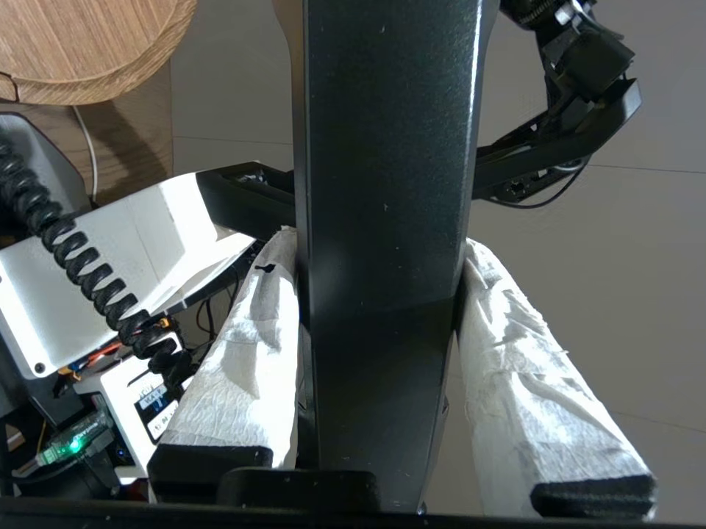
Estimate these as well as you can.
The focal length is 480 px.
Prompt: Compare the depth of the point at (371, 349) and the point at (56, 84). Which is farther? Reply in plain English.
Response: Checking the point at (371, 349) against the point at (56, 84), the farther from the camera turns out to be the point at (56, 84).

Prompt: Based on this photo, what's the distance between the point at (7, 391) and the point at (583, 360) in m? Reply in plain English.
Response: Taking depth into account, the point at (7, 391) and the point at (583, 360) are 1.006 meters apart.

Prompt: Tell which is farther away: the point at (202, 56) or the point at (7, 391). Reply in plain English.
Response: Out of the point at (202, 56) and the point at (7, 391), the one further from the camera is the point at (202, 56).

